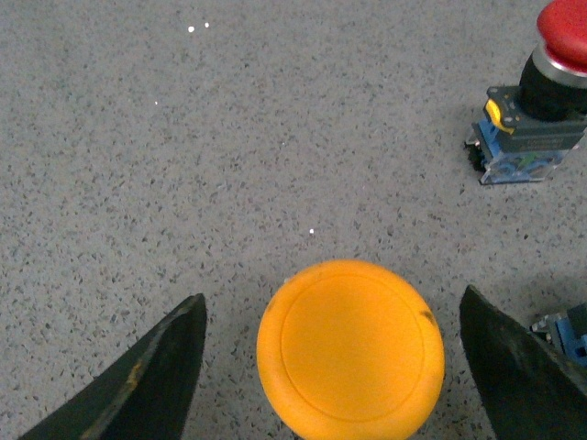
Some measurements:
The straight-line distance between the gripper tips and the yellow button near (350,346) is 0.03 metres.
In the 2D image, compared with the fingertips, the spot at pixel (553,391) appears lower.
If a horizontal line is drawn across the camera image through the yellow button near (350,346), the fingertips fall above it.
